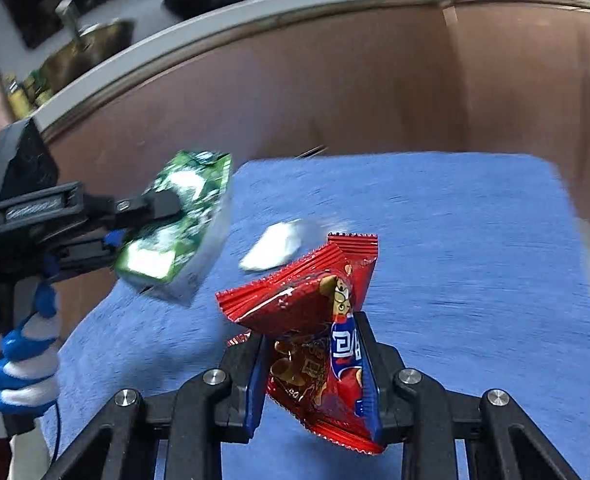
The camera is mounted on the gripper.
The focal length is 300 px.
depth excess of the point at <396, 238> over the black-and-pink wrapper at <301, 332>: Black-and-pink wrapper not found.
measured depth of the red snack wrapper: 0.103 meters.
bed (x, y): Bed not found.
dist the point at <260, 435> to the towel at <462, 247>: 0.248 meters.
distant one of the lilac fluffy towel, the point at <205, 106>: Not visible.
